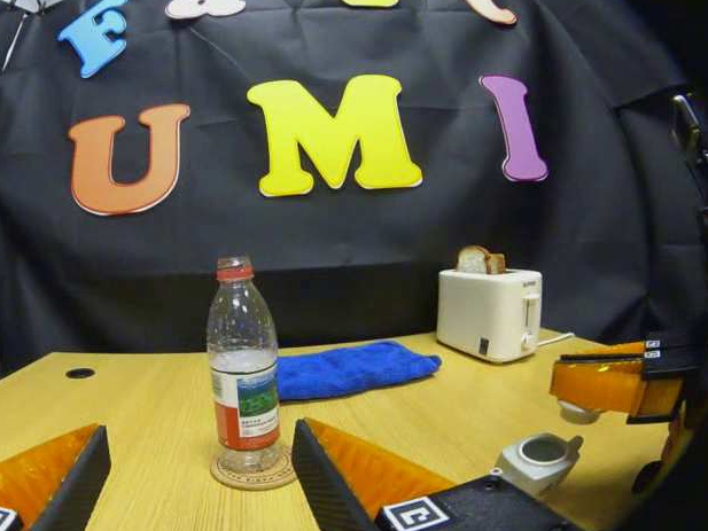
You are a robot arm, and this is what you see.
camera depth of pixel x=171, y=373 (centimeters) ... 49.2
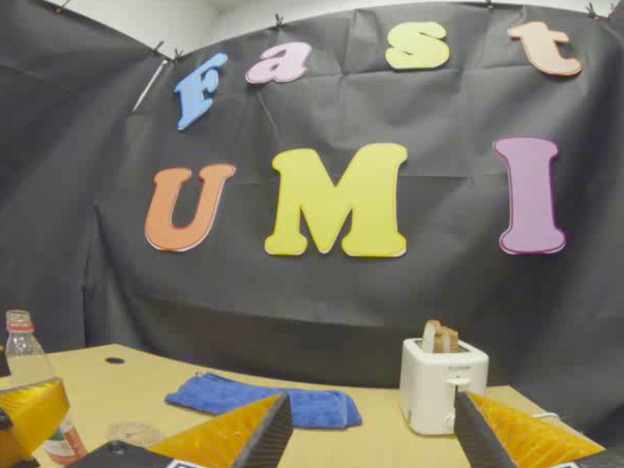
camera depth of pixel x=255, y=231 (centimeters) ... 93.2
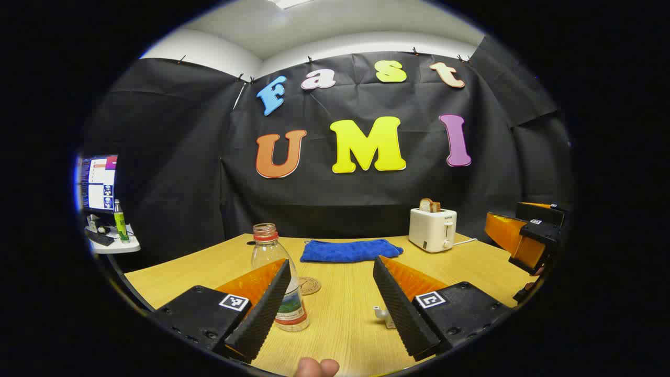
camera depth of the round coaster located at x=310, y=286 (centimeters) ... 32.3
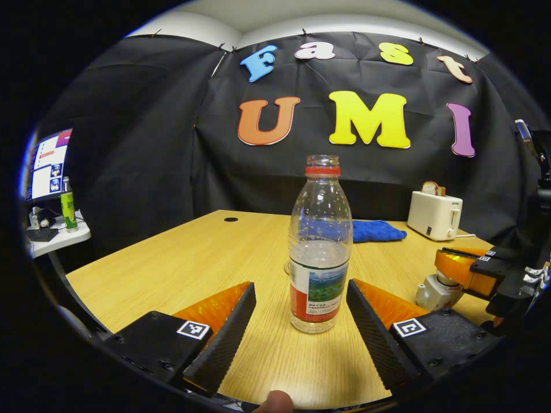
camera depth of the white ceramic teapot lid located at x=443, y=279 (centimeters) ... 12.3
